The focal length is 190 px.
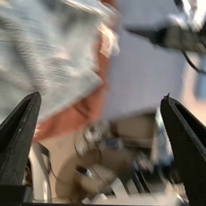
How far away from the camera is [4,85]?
0.909ft

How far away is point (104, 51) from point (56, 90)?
6.95 inches

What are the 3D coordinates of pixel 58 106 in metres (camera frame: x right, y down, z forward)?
(-0.102, 0.006, 0.413)

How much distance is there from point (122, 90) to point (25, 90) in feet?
1.476

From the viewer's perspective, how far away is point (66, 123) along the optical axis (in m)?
0.475

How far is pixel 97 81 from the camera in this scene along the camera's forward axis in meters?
0.459

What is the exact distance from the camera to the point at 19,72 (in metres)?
0.297

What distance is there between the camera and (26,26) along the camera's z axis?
0.310m

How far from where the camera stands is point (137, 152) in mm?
1590

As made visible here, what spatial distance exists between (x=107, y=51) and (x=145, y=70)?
374mm

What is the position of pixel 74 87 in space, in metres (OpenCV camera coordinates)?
(-0.068, -0.037, 0.436)

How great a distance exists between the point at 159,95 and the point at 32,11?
2.724ft

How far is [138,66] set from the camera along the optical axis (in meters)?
0.767

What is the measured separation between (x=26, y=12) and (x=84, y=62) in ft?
0.517

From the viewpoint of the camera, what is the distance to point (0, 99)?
0.275 metres

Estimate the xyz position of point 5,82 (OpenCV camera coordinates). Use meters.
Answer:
(-0.152, -0.032, 0.277)

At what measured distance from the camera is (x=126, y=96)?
28.99 inches

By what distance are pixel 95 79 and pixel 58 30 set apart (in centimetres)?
14.3
